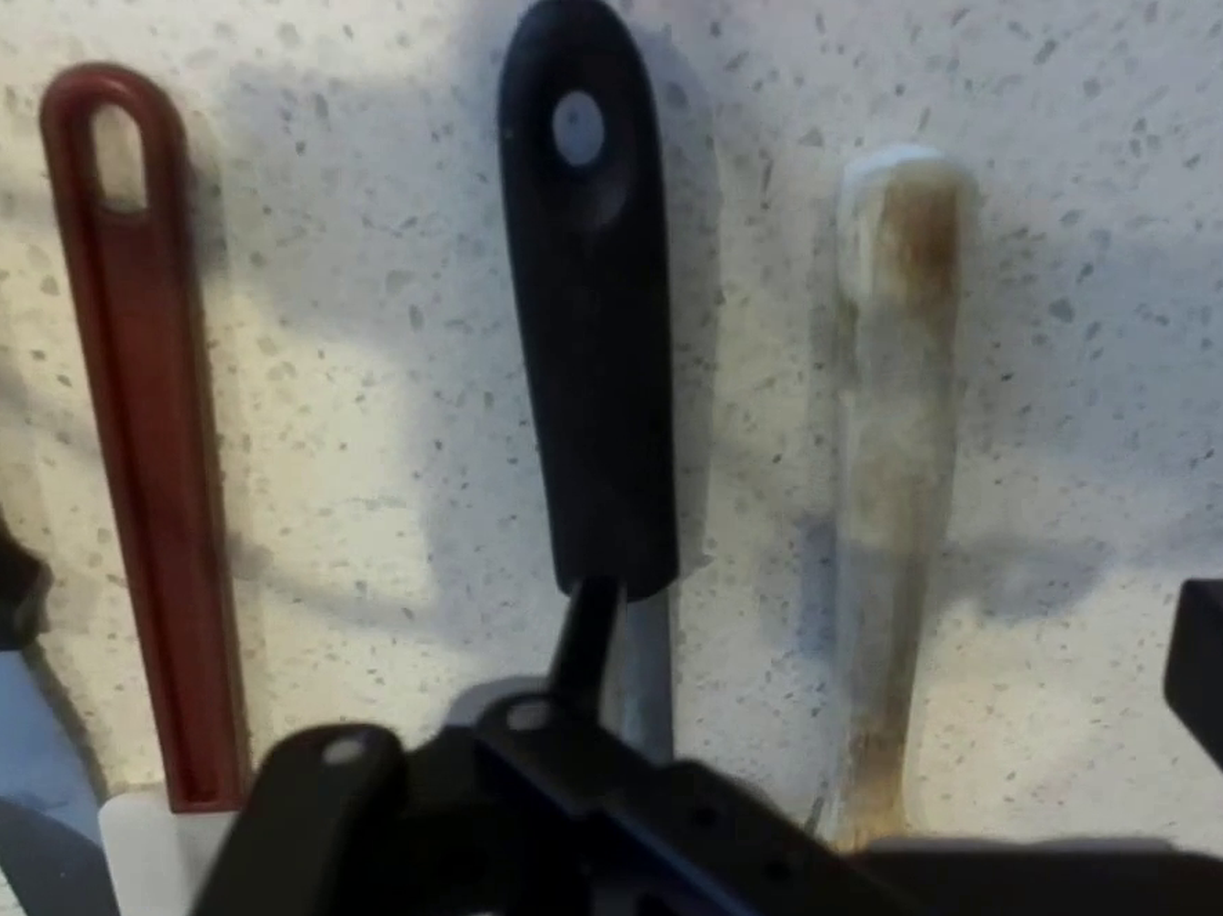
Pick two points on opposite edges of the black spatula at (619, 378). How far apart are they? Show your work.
True span ≈ 2.6 cm
Endpoints: (530, 386), (670, 375)
Span in the image = sqrt((670 - 530)^2 + (386 - 375)^2) = 140 px
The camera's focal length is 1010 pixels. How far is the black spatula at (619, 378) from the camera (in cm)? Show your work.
Distance from the camera = focal length * true span / span in the image = 1010 * 2.6 / 140 = 18.8 cm
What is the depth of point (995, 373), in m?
0.22
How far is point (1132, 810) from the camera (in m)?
0.31
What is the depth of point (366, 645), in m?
0.23
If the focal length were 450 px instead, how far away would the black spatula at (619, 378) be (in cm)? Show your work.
Distance from the camera = focal length * true span / span in the image = 450 * 2.6 / 140 = 8.4 cm
